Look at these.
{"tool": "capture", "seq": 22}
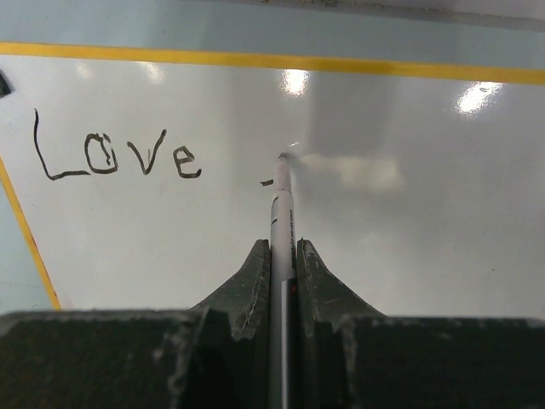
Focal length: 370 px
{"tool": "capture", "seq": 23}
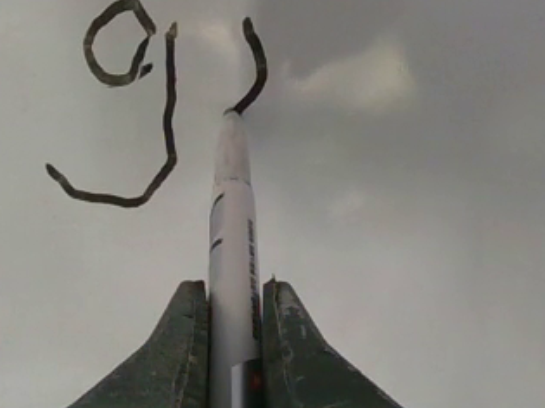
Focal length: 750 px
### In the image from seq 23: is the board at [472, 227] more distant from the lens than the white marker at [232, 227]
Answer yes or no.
Yes.

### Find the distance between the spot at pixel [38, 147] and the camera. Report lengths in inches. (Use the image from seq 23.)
Roughly 7.8 in.

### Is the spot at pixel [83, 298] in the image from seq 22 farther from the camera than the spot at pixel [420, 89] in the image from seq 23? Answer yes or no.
Yes.

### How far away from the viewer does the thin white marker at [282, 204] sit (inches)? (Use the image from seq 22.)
Roughly 6.3 in.

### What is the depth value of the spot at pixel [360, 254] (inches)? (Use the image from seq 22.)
Roughly 8.4 in.

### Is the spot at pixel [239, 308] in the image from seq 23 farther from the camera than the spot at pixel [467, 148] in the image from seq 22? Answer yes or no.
No.

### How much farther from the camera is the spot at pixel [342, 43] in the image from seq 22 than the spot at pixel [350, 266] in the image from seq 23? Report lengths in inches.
8.6 in.

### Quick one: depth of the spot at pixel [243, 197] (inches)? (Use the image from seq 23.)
Roughly 6.6 in.

